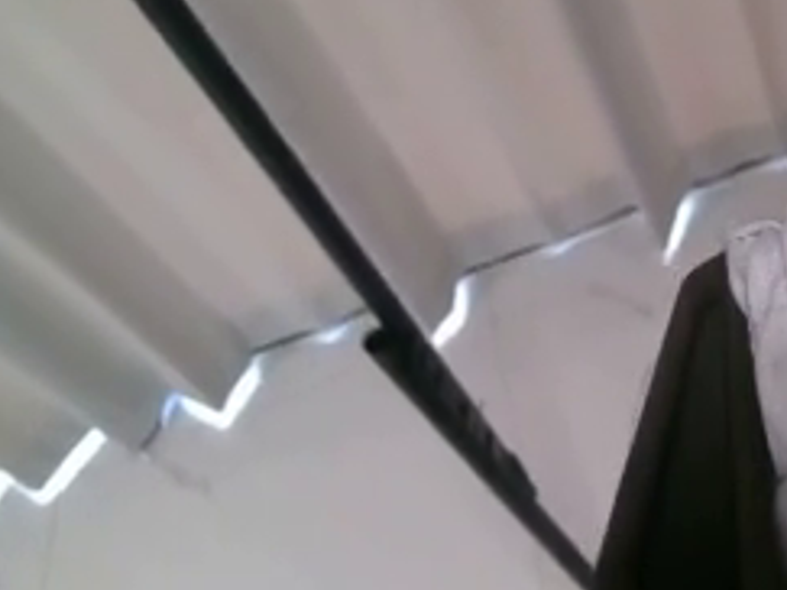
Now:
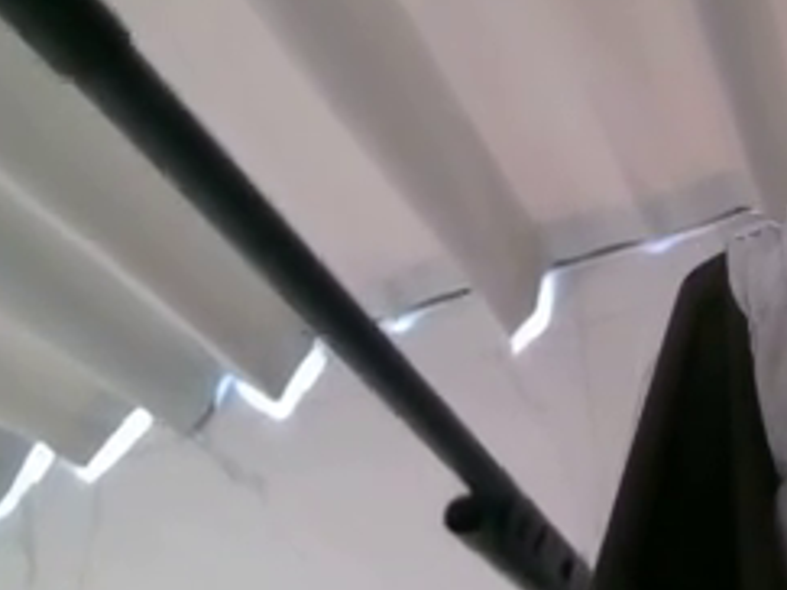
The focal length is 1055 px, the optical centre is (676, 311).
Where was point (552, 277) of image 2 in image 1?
[465, 282]
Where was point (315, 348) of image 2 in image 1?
[254, 361]
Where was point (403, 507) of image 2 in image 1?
[341, 491]
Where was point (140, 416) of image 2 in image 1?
[94, 436]
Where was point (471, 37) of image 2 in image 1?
[377, 62]
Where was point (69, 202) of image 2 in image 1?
[28, 226]
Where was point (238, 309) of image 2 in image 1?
[181, 327]
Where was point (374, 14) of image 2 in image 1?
[292, 44]
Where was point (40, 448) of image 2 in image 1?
out of view
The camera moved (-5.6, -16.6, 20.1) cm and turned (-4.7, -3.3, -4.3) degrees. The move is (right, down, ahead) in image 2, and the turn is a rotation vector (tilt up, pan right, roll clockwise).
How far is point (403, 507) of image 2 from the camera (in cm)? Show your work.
Match in image 1: (341, 491)
Lens distortion: small
Corrected for the turn = (341, 491) rotated by (4.7, 3.3, 4.3) degrees = (401, 378)
Parallax in y = 378 − 507 = -129 px
Pixels from centre = 378 − 311 = 67 px
Depth = (focal length × move down − pixels from centre × move ahead) / parallax = (1055 × (-16.6) − 67 × 20.1) / (-129) = (-17513 − 1346.7) / (-129) = -18859.7 / (-129) = 146.2 cm
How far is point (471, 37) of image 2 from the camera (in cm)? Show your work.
Match in image 1: (377, 62)
Lens distortion: small
Corrected for the turn = (377, 62) rotated by (4.7, 3.3, 4.3) degrees = (458, -47)
Parallax in y = -47 − 37 = -84 px
Pixels from centre = -47 − 311 = -358 px
Depth = (focal length × move down − pixels from centre × move ahead) / parallax = (1055 × (-16.6) − (-358) × 20.1) / (-84) = (-17513 − (-7195.8)) / (-84) = -10317.2 / (-84) = 122.8 cm
